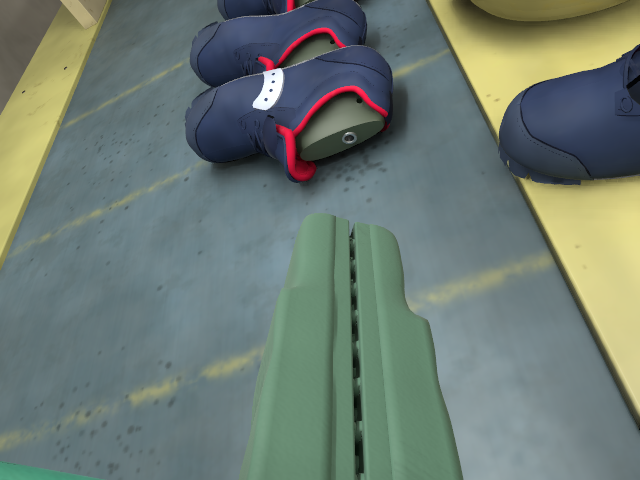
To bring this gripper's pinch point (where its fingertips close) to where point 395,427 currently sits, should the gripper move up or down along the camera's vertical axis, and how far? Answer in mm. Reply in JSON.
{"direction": "down", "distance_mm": 31}

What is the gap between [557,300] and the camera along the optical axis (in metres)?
0.381

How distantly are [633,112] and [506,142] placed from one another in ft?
0.302

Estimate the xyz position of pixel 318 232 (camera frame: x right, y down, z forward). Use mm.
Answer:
(0, -2, 114)

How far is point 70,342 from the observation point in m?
0.603

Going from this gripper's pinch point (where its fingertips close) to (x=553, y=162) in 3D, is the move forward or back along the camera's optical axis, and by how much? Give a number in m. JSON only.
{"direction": "forward", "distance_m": 0.265}

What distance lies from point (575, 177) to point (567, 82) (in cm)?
7.4

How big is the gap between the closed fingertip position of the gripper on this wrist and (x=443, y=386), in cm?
27.1

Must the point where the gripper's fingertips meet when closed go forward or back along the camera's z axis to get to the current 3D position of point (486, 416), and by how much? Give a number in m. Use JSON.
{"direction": "forward", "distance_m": 0.209}

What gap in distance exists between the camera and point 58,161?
92.2cm

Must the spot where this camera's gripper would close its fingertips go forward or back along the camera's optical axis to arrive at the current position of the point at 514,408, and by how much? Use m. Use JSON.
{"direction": "forward", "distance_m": 0.204}

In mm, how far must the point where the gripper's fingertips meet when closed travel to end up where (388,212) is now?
364

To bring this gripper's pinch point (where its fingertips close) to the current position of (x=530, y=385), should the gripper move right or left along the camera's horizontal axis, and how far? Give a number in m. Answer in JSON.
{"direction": "right", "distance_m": 0.133}

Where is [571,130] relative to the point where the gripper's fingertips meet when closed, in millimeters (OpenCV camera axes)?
(180, -76, 252)

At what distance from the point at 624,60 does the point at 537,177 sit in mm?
102

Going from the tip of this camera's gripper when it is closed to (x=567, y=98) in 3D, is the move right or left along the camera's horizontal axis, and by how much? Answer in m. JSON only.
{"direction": "right", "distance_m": 0.181}

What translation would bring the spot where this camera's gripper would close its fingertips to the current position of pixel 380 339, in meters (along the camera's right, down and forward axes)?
(0.005, 0.022, -0.057)

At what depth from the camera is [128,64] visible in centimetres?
105.3

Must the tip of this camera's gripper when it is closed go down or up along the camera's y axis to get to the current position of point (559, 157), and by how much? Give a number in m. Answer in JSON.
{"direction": "up", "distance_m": 0.057}

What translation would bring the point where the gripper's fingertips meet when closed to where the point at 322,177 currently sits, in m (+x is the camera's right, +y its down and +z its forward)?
(-0.003, -0.062, 0.433)
